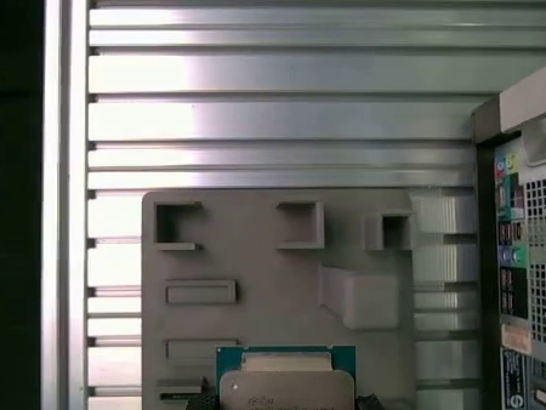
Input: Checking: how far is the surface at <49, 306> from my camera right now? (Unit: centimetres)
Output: roughly 37.7cm
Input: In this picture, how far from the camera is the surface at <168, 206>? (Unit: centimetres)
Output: roughly 37.3cm
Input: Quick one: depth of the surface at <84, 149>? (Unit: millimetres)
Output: roughly 391mm
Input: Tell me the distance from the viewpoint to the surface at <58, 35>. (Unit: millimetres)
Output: roughly 397mm
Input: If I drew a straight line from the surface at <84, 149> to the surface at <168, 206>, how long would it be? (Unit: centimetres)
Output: roughly 8.8cm
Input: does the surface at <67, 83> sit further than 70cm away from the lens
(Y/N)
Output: N
